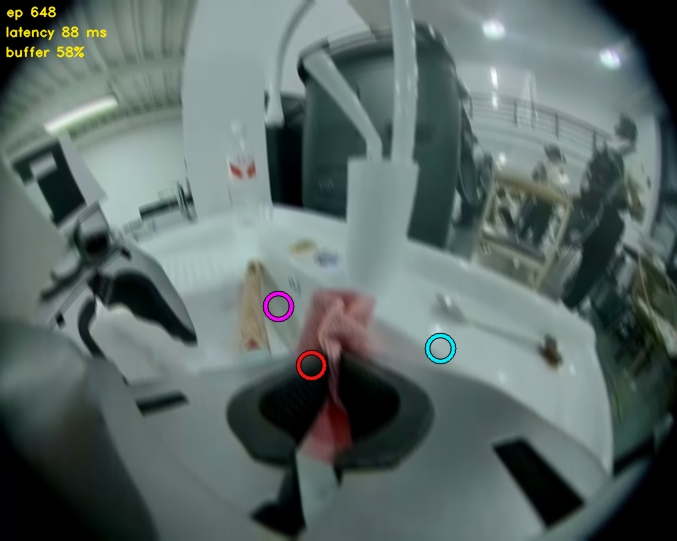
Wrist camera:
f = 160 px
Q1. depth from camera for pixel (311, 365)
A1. 8.1 cm

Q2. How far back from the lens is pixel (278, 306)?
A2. 27.1 cm

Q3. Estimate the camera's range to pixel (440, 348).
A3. 10.5 cm

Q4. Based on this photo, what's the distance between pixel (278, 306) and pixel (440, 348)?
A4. 24.6 cm

